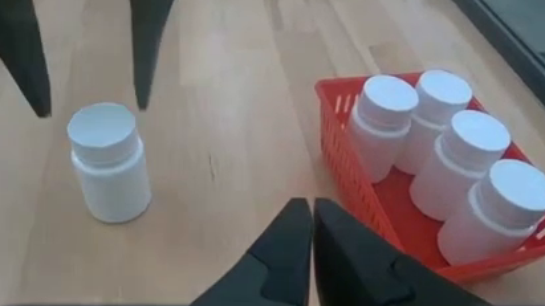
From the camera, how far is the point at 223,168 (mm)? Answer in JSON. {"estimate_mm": 312}
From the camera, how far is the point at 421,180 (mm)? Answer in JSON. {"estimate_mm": 294}
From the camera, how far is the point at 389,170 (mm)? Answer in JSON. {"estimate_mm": 312}
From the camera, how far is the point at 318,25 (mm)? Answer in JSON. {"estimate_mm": 464}
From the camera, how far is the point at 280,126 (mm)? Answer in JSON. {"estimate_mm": 348}
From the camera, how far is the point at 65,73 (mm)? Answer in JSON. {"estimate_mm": 369}
